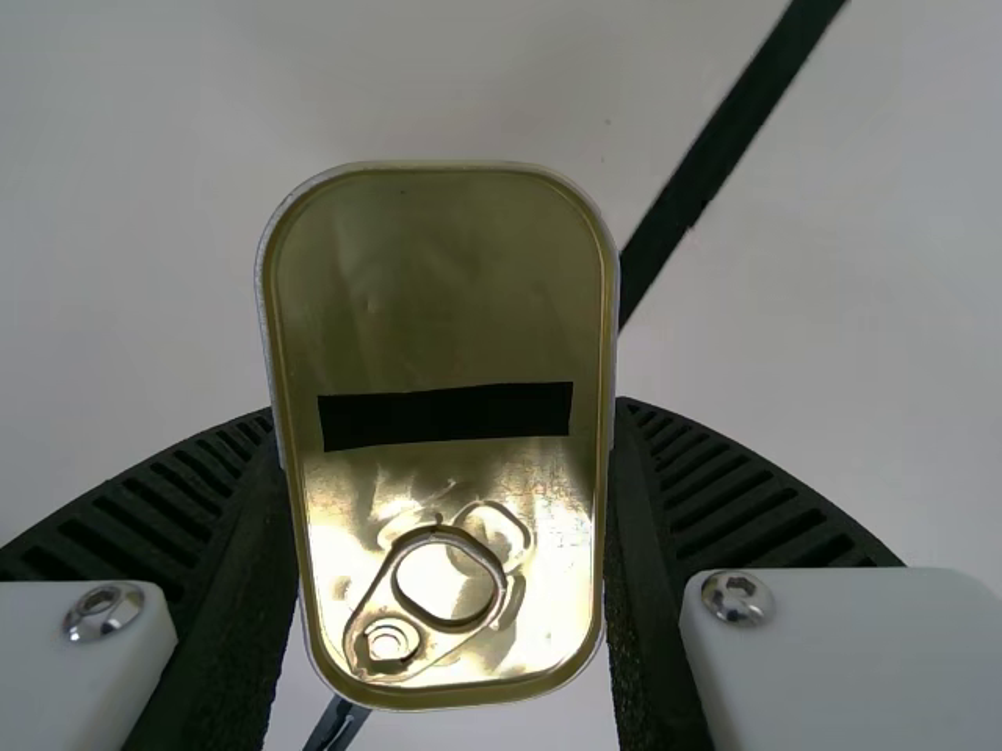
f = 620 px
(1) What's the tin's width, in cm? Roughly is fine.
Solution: About 6 cm
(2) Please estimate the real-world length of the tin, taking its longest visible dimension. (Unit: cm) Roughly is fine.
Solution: About 9 cm
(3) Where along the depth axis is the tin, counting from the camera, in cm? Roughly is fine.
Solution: About 10 cm
